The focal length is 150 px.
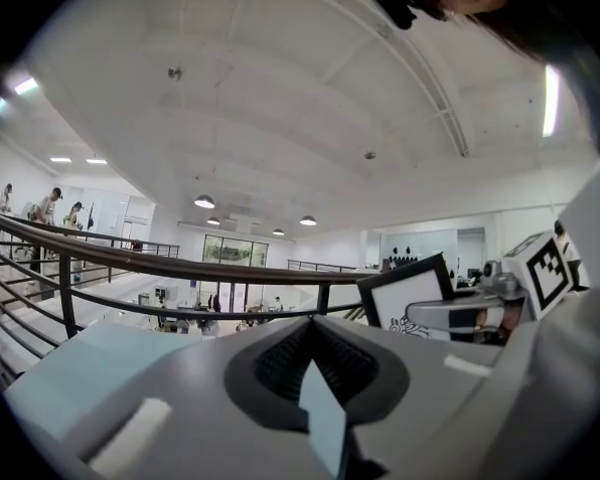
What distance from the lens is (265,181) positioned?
4101 millimetres

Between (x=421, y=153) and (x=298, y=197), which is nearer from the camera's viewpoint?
(x=421, y=153)

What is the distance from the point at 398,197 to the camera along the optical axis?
10.435 ft

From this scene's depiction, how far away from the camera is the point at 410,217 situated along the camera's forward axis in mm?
2871

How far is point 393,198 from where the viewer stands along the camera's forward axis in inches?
129.40

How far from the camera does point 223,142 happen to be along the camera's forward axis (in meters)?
2.73

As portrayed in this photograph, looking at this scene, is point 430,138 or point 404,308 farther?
point 430,138

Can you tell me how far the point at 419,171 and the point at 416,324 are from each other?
411.8cm

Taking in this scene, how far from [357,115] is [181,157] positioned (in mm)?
4002

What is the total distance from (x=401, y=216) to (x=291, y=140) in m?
2.94

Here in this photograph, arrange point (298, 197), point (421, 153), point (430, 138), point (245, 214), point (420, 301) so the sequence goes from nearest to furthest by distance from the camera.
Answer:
1. point (420, 301)
2. point (430, 138)
3. point (421, 153)
4. point (298, 197)
5. point (245, 214)

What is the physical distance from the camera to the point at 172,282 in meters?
4.40

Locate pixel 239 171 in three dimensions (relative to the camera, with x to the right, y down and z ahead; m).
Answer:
(-1.619, -1.817, 3.666)

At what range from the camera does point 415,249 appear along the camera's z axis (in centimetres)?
394.1

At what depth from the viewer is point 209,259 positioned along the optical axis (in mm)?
5241

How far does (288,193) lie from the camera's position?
4.64 metres

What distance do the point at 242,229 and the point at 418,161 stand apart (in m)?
5.97

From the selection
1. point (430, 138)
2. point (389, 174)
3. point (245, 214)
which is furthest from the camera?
point (245, 214)

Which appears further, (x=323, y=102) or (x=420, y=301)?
(x=323, y=102)

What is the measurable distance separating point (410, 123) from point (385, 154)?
880 mm

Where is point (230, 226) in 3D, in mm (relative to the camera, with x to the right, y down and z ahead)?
(-2780, -524, 5696)

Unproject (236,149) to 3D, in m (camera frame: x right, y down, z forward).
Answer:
(-1.443, -2.036, 2.966)

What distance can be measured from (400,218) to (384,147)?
1.62 m
